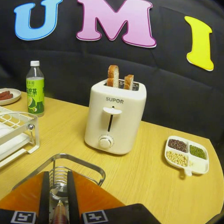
Operator: I'm wondering how far pixel 41,80 is from the wood table @ 149,173.
Robot: Around 16.8 inches.
Operator: camera to the wood table @ 149,173 distance pls
Robot: Around 11.8 inches.
Operator: Measure pixel 102,65 to pixel 82,199, straight line.
Robot: Around 23.9 inches.
